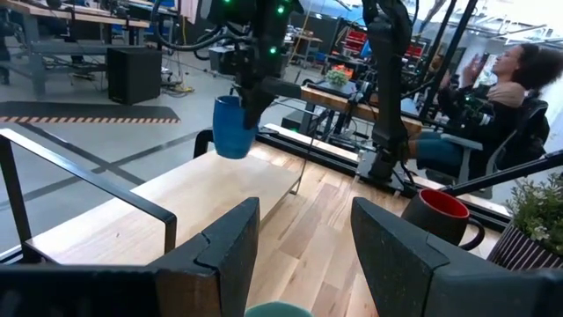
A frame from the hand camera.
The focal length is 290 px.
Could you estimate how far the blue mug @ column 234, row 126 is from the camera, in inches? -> 20
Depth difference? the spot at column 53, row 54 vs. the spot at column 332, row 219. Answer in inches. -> 97
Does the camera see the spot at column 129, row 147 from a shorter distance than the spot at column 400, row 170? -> no
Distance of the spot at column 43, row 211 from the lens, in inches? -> 60
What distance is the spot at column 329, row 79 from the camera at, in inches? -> 84
